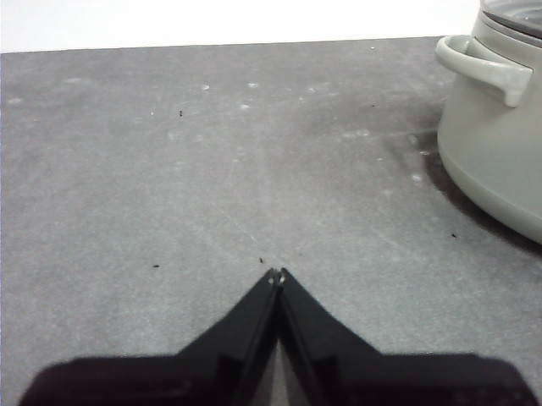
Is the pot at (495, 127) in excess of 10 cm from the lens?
yes
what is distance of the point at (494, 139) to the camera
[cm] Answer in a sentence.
Measured from the camera, the point at (494, 139) is 25.9 cm away.
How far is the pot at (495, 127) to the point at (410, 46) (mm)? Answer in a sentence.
The real-world distance between the pot at (495, 127) and the point at (410, 46) is approximately 488 mm.
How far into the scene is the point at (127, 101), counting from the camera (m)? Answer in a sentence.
The point at (127, 101) has a depth from the camera of 0.479 m.
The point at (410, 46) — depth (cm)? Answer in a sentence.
The point at (410, 46) appears at a camera distance of 67.8 cm.
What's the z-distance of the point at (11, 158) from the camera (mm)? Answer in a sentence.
The distance between the lens and the point at (11, 158) is 371 mm.
